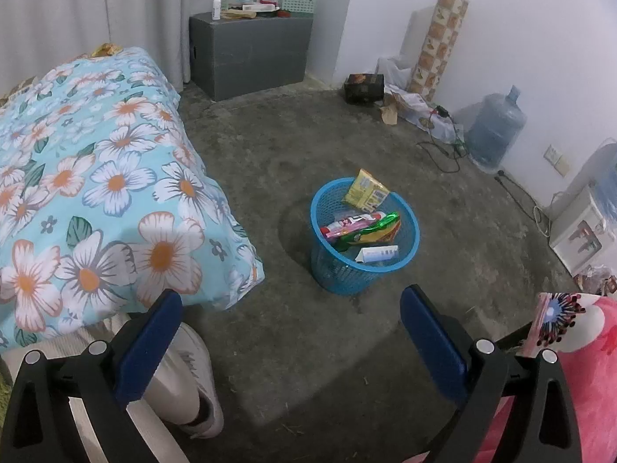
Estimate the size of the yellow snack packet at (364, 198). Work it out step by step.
True size: about 8.6 cm
Endpoints: (358, 209), (376, 179)
Size in the image = sqrt((376 - 358)^2 + (209 - 179)^2) = 35 px
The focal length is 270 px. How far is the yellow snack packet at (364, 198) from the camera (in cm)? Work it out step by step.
Distance from the camera = focal length * true size / size in the image = 270 * 8.6 / 35 = 66.3 cm
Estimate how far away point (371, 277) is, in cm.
55.5
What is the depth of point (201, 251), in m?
0.19
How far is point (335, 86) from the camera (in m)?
1.42
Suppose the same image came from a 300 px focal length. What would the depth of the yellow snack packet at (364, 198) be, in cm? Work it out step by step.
Distance from the camera = focal length * true size / size in the image = 300 * 8.6 / 35 = 73.7 cm
